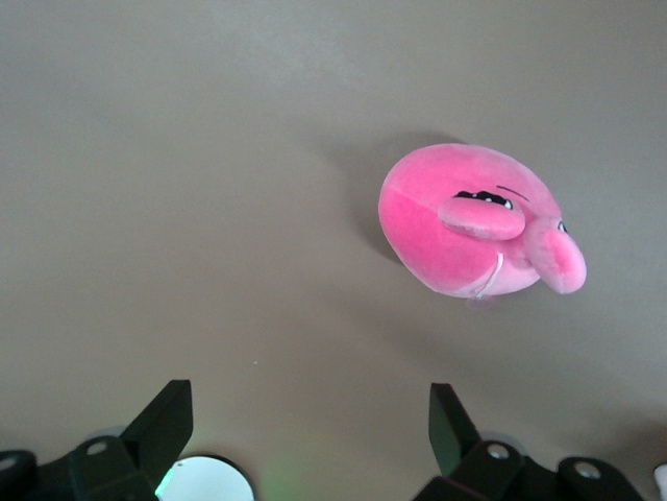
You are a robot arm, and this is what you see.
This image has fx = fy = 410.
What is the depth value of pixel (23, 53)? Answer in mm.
464
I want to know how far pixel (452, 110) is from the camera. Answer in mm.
434
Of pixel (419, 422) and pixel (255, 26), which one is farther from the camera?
pixel (419, 422)
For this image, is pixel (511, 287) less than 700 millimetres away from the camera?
yes
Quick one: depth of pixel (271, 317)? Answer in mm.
527
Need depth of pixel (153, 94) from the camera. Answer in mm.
461
